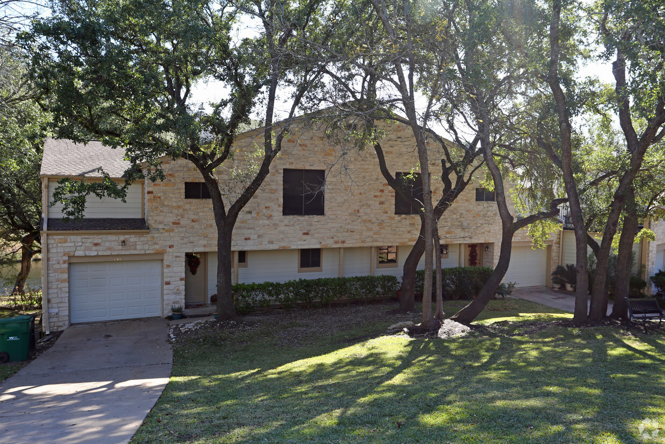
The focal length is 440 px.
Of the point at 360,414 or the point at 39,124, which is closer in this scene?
the point at 360,414

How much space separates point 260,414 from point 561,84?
35.8 feet

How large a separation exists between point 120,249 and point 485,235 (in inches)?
568

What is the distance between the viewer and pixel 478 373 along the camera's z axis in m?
7.60

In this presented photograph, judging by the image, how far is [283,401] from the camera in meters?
6.71

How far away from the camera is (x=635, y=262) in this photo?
19094 mm

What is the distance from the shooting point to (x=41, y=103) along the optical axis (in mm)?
14430

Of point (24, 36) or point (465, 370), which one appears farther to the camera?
point (24, 36)

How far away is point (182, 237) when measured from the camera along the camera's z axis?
14.4 meters

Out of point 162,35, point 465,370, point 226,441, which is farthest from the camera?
point 162,35

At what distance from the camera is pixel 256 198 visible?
604 inches

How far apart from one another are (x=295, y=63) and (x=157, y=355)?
27.7 feet

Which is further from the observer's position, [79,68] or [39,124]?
[39,124]

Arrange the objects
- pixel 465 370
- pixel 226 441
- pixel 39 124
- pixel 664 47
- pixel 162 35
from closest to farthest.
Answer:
pixel 226 441, pixel 465 370, pixel 664 47, pixel 162 35, pixel 39 124

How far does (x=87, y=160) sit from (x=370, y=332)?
10.7 metres

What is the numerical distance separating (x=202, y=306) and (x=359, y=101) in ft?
29.0

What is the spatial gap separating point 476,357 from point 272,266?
9.25 m

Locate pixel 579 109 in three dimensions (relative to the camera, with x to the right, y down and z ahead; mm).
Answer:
(6596, -2994, 11641)

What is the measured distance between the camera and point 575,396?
6004mm

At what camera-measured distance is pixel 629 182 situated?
1107 cm

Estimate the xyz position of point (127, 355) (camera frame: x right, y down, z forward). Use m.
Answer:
(-4.98, 3.25, 10.60)

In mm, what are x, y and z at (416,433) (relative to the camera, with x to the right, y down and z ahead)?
(974, 2435, 5023)

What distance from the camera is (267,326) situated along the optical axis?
1334 centimetres
